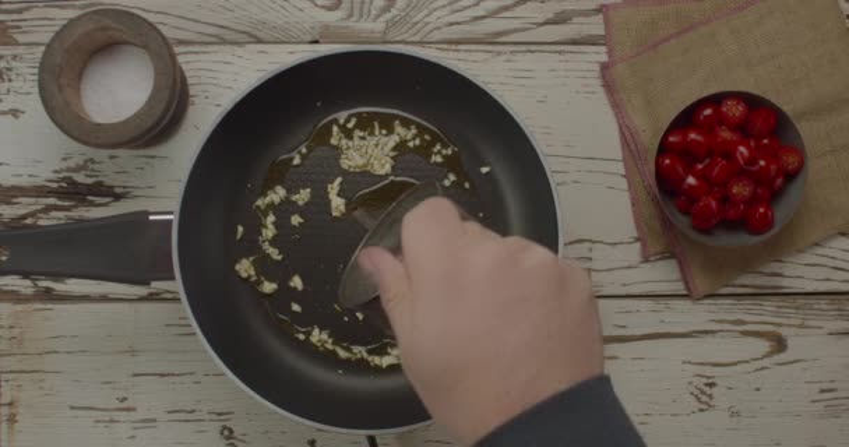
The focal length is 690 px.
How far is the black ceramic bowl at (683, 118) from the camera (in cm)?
68.5
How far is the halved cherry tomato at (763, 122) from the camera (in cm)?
68.0
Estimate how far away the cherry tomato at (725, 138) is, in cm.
67.7
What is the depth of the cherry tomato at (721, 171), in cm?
67.3
